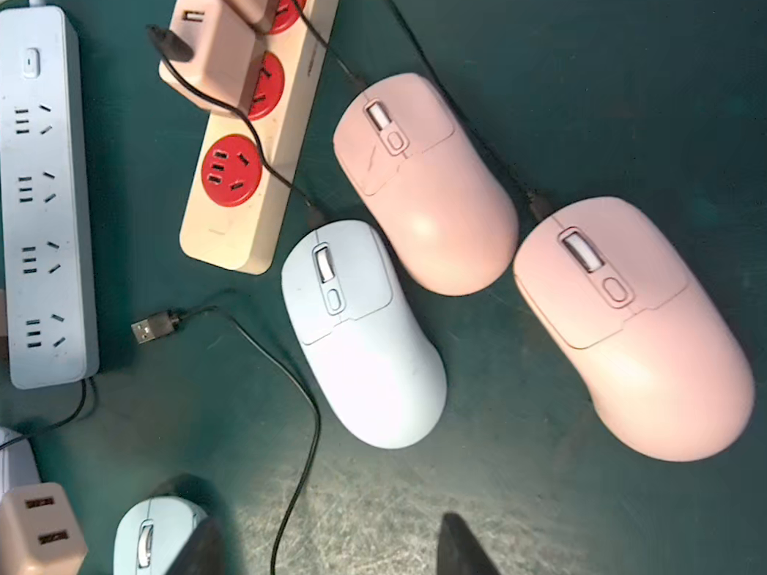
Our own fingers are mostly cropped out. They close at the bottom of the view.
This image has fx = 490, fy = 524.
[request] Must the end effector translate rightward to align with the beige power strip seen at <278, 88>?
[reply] no
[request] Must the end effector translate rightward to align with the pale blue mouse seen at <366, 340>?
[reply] yes
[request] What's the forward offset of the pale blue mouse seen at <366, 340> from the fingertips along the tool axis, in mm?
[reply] Still 133 millimetres.
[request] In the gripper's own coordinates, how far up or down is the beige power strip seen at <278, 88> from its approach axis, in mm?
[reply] You'd move 53 millimetres up.
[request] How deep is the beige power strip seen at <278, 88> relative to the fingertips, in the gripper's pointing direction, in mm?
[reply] Approximately 219 millimetres.
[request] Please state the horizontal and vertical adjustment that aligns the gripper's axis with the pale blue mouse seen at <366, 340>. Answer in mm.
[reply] Move the gripper 17 millimetres right and 41 millimetres down.
